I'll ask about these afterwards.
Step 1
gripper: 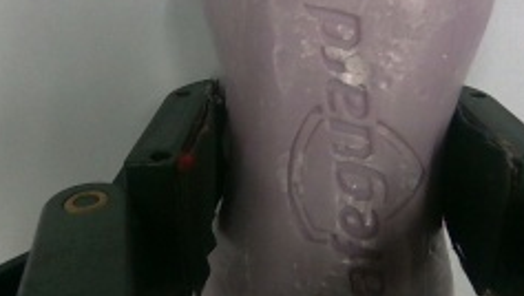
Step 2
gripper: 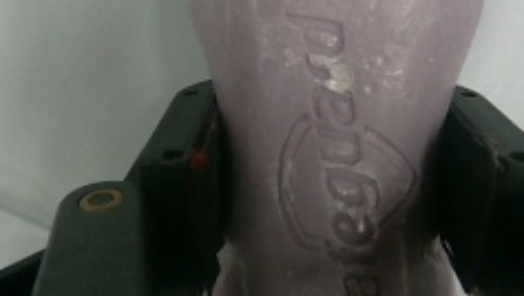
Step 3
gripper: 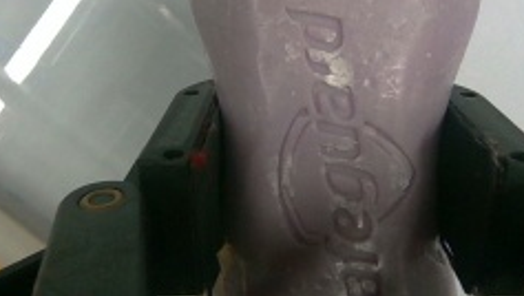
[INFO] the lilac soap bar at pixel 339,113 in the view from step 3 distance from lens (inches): 2.7
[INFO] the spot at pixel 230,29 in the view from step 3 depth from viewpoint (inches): 2.7
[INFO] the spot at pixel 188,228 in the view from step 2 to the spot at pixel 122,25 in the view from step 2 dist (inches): 2.2
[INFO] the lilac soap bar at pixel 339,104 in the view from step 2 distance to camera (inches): 2.7
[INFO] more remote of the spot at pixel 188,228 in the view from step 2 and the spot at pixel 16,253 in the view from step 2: spot at pixel 16,253 in the view from step 2
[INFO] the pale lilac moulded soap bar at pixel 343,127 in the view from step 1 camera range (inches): 2.7
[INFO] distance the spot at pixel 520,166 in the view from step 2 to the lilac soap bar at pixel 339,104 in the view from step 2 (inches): 1.1
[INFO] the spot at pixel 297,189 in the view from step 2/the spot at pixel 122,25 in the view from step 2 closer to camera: spot at pixel 297,189 in the view from step 2
